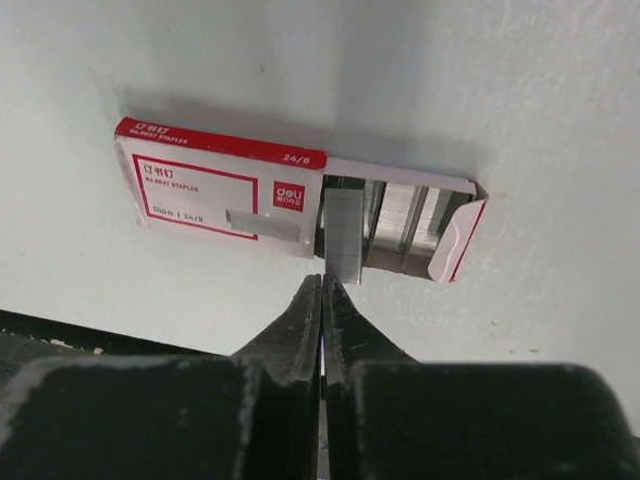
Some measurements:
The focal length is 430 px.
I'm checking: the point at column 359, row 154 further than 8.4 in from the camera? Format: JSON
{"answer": false}
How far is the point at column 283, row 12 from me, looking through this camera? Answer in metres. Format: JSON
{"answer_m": 0.109}
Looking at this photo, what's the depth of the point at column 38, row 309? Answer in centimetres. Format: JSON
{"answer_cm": 24.0}
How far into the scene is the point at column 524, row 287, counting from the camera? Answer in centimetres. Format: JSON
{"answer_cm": 15.8}
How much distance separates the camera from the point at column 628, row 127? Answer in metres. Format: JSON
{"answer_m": 0.112}
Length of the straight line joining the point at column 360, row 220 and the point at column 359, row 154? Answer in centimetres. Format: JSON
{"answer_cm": 2.3}
